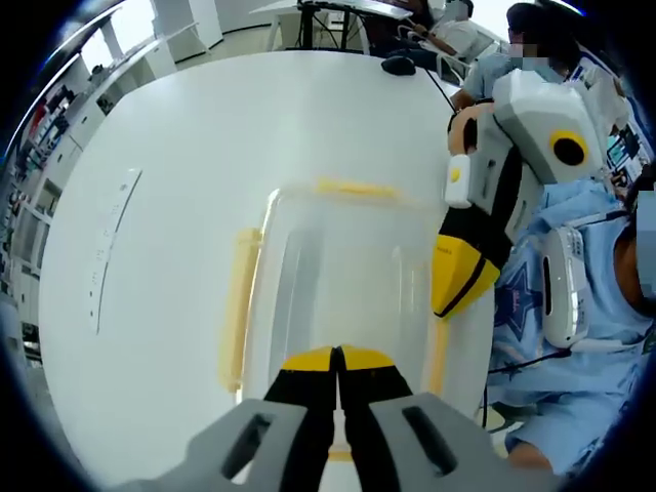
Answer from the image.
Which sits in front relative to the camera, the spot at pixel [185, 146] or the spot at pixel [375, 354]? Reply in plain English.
The spot at pixel [375, 354], it seems.
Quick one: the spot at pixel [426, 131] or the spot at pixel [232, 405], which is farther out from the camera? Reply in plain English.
the spot at pixel [426, 131]
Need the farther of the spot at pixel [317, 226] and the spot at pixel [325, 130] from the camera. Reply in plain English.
The spot at pixel [325, 130], I'd say.
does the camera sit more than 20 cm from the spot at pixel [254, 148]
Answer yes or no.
Yes.
